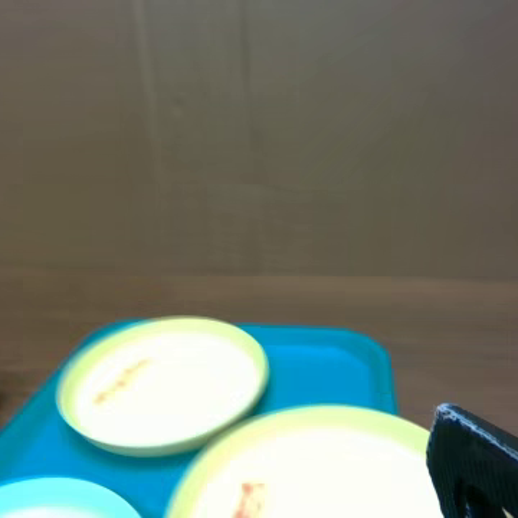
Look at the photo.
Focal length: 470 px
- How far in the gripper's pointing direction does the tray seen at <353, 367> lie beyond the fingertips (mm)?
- about 276mm
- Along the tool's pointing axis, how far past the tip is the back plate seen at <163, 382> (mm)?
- about 277mm
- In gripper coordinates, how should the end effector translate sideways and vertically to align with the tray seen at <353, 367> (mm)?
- right by 136mm and down by 198mm
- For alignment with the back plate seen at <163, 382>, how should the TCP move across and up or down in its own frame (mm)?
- left by 39mm and down by 217mm
